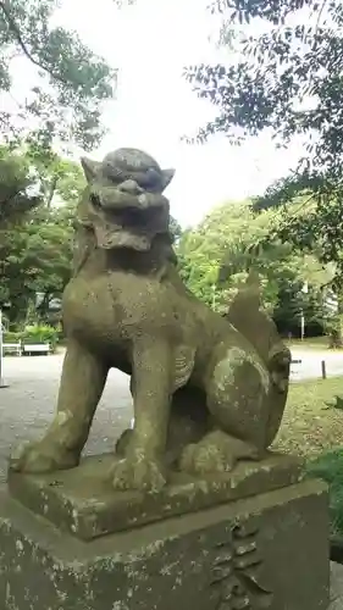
camera to the stone komainu statue distance pls
Tell me briefly. -> The camera is 2.42 m from the stone komainu statue.
camera to the stone base slab at (x=136, y=509) distance pls
Tell me briefly. -> The camera is 2.24 m from the stone base slab at (x=136, y=509).
camera to pixel (x=216, y=347) distance pls
Tell me briefly. -> The camera is 2.55 m from pixel (x=216, y=347).
camera to pixel (x=110, y=276) distance pls
Tell me briefly. -> The camera is 2.46 m from pixel (x=110, y=276).
camera to pixel (x=177, y=506) distance pls
Tell me briefly. -> The camera is 2.32 m from pixel (x=177, y=506).
camera to pixel (x=129, y=217) distance pls
Tell me briefly. -> The camera is 2.39 m from pixel (x=129, y=217).
